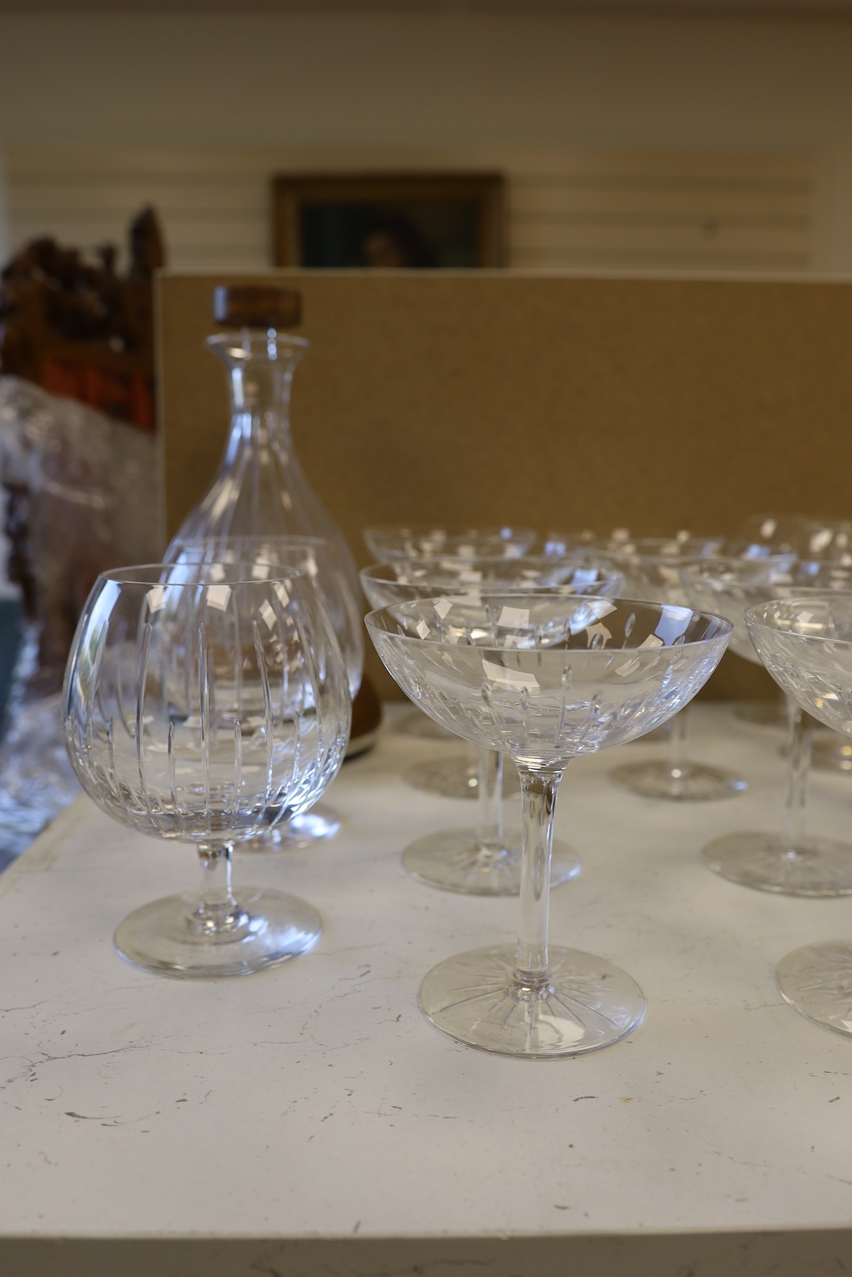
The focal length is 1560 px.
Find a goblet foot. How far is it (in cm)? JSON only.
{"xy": [531, 1004], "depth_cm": 47.3}
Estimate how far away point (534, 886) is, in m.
0.475
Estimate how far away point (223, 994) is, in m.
0.474
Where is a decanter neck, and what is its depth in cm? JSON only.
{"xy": [259, 373], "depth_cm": 67.0}
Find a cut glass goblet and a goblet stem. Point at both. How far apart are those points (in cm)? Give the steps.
Cut glass goblet: at (543, 727), depth ≈ 44.2 cm
Goblet stem: at (535, 873), depth ≈ 47.3 cm
Difference in the image plane ≈ 4.6 cm
Depth difference = 47.3 − 44.2 = 3.1 cm
Distance = √(difference in the image plane² + depth difference²) = √(4.6² + 3.1²) = 5.5 cm
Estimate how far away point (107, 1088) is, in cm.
43.0
